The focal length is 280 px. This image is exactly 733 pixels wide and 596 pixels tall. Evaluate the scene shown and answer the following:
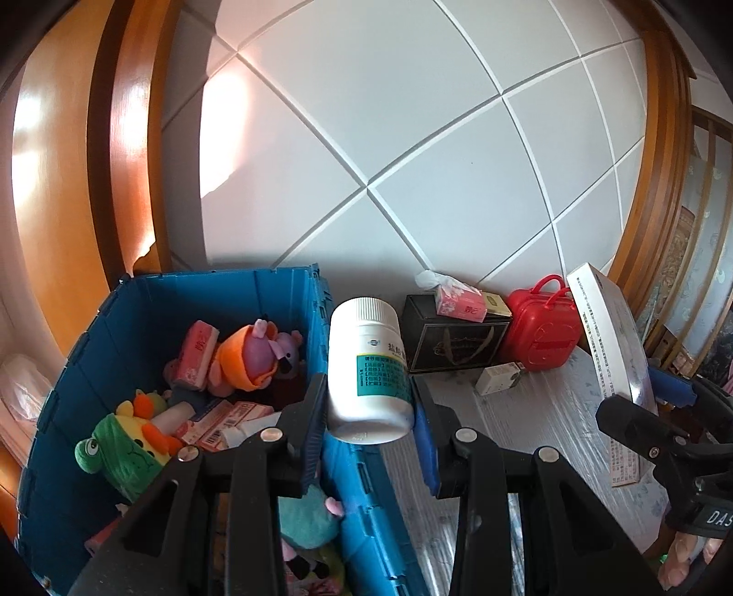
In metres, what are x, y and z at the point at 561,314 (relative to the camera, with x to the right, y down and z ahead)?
(0.556, 0.010, 0.658)

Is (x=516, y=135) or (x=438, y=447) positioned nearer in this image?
(x=438, y=447)

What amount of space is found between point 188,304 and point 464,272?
2.260 ft

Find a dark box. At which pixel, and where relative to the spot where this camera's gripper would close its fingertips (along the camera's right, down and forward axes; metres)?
(454, 339), offset (0.222, 0.038, 0.545)

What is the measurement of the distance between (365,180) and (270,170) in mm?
200

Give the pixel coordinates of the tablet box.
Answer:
[609,339]

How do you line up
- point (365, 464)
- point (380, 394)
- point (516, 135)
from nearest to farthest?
point (380, 394) < point (365, 464) < point (516, 135)

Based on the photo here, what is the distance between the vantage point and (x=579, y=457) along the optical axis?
506 mm

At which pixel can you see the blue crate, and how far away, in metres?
(138, 294), 0.422 metres

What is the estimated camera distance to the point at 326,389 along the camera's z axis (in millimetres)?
110

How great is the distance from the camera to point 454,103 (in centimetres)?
47.6

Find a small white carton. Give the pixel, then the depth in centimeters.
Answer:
(497,378), 66.1 centimeters

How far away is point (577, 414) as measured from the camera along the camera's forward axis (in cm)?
63.0

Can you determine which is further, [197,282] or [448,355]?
[448,355]

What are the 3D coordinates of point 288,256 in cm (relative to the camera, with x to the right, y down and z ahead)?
(-17.3, -12.3, 61.4)

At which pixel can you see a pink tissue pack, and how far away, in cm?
[461, 300], 62.2 cm

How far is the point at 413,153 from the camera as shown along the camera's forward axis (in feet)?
1.76

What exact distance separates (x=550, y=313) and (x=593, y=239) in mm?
480

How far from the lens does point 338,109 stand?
0.45 metres

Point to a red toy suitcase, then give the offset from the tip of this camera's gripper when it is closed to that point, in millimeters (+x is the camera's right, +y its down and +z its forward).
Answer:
[543, 330], offset (490, 21, 530)

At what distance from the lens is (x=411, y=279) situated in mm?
719

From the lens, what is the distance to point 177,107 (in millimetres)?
354

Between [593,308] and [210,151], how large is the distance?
2.054 feet
